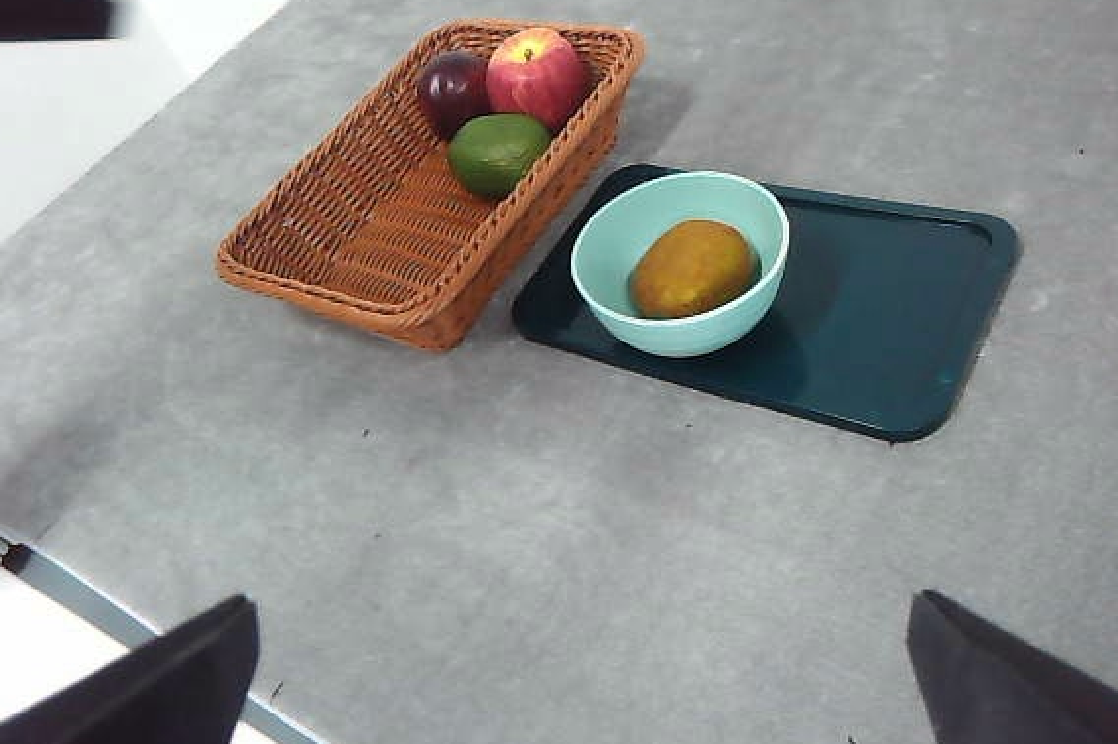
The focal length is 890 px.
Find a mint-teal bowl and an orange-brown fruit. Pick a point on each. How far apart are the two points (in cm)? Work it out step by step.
Mint-teal bowl: at (733, 325), depth ≈ 44.9 cm
Orange-brown fruit: at (691, 270), depth ≈ 48.2 cm
Offset in the image plane ≈ 3.7 cm
Depth offset = 48.2 − 44.9 = 3.3 cm
Straight-line distance = √(offset in the image plane² + depth offset²) = √(3.7² + 3.3²) = 5.0 cm
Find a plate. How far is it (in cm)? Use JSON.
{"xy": [882, 315], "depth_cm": 48.8}
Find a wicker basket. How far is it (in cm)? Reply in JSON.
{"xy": [363, 237], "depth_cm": 64.4}
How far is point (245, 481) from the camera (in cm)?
54.0
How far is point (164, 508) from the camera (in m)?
0.54
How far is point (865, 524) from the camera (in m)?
0.42
